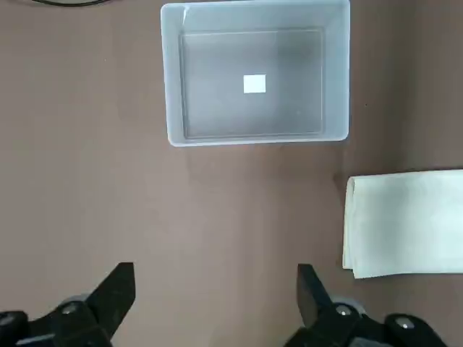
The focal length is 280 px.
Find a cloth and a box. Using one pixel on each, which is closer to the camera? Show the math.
Cloth: at (405, 220), depth ≈ 60.5 cm
Box: at (174, 80), depth ≈ 53.8 cm
Depths: 53.8 < 60.5
Closer: box
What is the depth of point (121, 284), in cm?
12.7
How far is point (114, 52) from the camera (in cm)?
57.6
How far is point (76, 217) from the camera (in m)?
0.62
